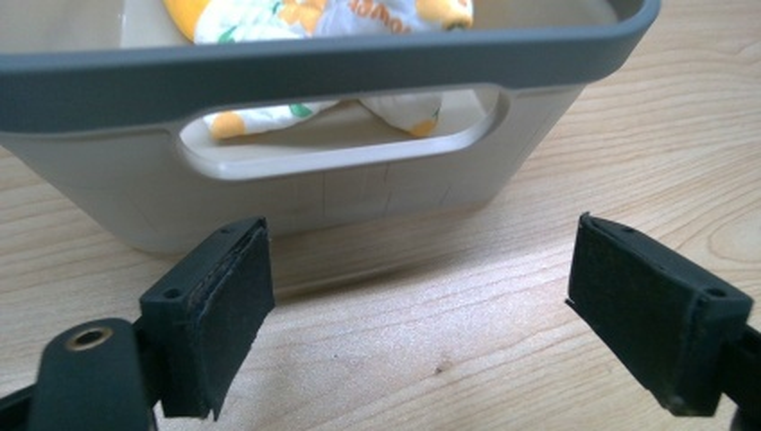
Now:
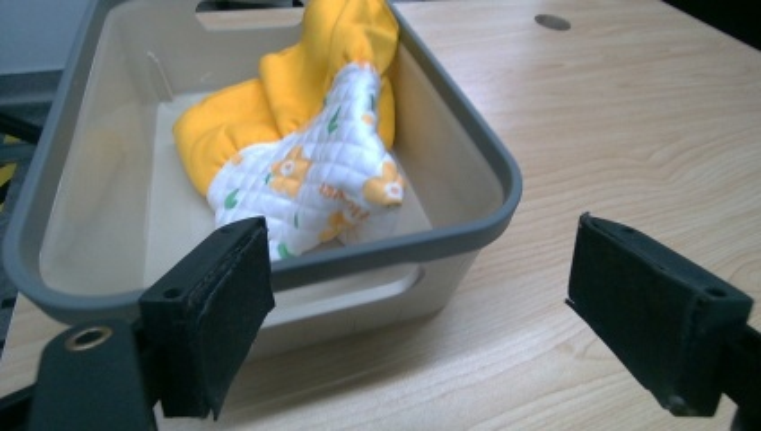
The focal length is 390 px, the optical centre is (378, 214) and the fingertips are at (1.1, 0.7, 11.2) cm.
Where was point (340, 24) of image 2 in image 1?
out of view
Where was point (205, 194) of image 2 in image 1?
[191, 35]
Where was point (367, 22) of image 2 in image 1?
out of view
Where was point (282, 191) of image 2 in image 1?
[296, 23]
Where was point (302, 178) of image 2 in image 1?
[323, 5]
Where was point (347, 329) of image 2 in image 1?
[377, 206]
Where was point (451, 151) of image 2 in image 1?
out of view
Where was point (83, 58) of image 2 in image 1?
out of view
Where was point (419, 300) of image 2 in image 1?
[475, 174]
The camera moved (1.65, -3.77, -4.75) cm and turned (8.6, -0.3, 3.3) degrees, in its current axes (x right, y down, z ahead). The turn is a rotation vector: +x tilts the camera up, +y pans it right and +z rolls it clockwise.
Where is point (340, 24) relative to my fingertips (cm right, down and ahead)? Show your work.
In image 1: out of view, so can't triangulate
Estimated depth ~ 22.4 cm
Right of the camera = (x - centre x) * depth / focal length = (340 - 378) * 22.4 / 390 = -2.2 cm
Down from the camera = (y - centre y) * depth / focal length = (24 - 214) * 22.4 / 390 = -10.9 cm
From the fingertips = (right, down, depth) - fingertips = (-2.2, -10.9, 22.4) - (1.1, 0.7, 11.2) = (-3.3, -11.6, 11.2) cm
Between the fingers? no
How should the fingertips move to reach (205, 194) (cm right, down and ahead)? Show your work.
In image 1: (191, 35)
Lens distortion: small
Without the rotation = (191, 35) rotated by (-8.6, 0.3, -3.3) degrees = (195, 112)
Disparity in y = 112 - 194 = -82 px
Pixels from centre = 112 - 214 = -102 px
Depth = (focal length * move down - pixels from centre * move ahead) / disparity = (390 * (-3.77) - (-102) * (-4.75)) / (-82) = (-1470.3 - 484.5) / (-82) = -1954.8 / (-82) = 23.8 cm
Right of the camera = (x - centre x) * depth / focal length = (205 - 378) * 23.8 / 390 = -10.6 cm
Down from the camera = (y - centre y) * depth / focal length = (194 - 214) * 23.8 / 390 = -1.2 cm
From the fingertips = (right, down, depth) - fingertips = (-10.6, -1.2, 23.8) - (1.1, 0.7, 11.2) = (-11.7, -1.9, 12.6) cm
Between the fingers? no
